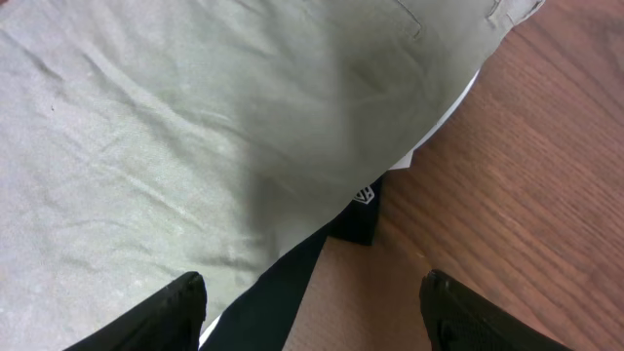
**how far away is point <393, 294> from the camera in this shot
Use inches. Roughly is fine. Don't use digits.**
eight inches

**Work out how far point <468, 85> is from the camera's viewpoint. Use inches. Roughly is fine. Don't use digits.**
nine inches

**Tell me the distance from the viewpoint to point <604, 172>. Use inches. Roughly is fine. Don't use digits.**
ten inches

